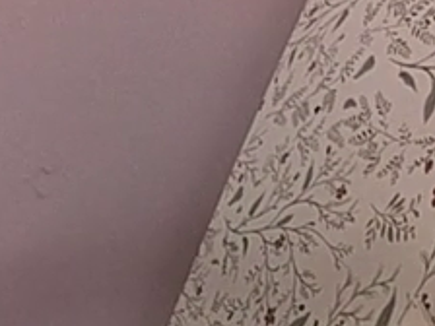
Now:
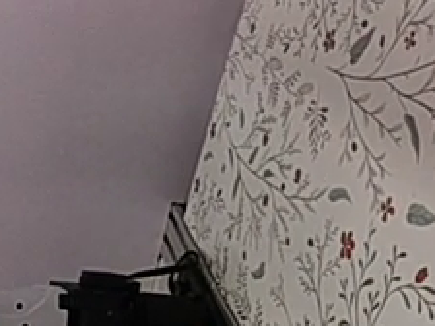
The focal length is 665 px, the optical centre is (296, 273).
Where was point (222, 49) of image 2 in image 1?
[168, 304]
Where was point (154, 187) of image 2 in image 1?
out of view
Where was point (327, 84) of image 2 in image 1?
out of view
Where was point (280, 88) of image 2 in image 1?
out of view
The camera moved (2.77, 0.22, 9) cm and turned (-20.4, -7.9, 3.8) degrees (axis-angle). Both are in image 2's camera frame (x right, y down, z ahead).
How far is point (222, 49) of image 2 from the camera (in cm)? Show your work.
In image 1: (168, 304)
Lens distortion: too large to triangulate
Estimated depth ≈ 72.4 cm
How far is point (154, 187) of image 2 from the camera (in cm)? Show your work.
In image 1: out of view, so can't triangulate
Estimated depth ≈ 77.8 cm
